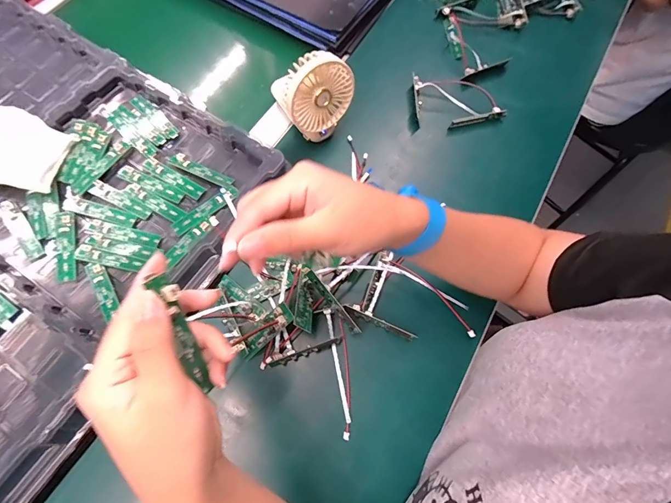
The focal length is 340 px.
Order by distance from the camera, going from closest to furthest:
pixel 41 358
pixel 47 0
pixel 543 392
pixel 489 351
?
1. pixel 543 392
2. pixel 489 351
3. pixel 41 358
4. pixel 47 0

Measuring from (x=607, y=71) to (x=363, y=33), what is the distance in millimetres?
602

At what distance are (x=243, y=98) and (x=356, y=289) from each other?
33.4cm

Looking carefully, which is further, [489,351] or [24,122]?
[24,122]

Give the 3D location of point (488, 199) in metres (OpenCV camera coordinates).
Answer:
(0.201, -0.069, 0.449)

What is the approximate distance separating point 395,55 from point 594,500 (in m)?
0.603

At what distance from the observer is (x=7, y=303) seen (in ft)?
1.142

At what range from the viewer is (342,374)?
1.209 ft

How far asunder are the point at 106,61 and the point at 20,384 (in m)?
0.391

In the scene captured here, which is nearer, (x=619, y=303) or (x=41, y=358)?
(x=619, y=303)

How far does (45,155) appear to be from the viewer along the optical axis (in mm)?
400

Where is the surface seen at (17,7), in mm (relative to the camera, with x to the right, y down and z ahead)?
(-432, -332, 466)

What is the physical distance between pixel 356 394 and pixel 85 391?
27.0cm

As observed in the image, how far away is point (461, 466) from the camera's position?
10.44 inches

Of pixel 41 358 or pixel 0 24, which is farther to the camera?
pixel 0 24

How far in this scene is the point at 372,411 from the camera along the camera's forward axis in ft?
1.222

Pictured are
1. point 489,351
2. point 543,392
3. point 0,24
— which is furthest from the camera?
point 0,24

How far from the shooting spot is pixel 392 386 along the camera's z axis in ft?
1.234

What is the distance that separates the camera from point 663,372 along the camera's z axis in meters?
0.193

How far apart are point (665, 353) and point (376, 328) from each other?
24.1cm

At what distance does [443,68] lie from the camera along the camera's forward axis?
54.3 centimetres

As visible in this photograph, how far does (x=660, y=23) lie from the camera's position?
629 mm

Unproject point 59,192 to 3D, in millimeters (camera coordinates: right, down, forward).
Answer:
(-322, -69, 400)
